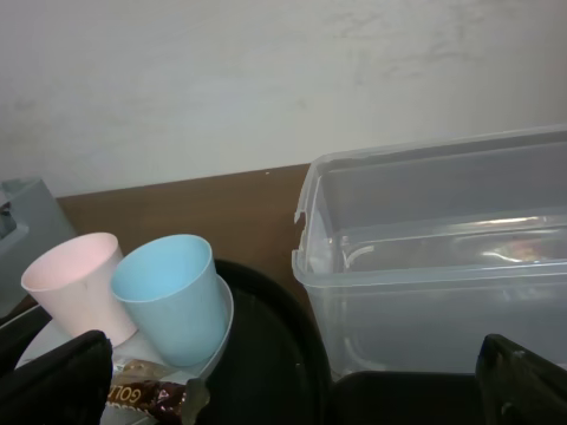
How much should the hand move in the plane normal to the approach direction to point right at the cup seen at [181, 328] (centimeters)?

8.0 centimeters to the left, 11.8 centimeters down

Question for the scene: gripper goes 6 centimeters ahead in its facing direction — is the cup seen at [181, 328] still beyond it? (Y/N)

Y

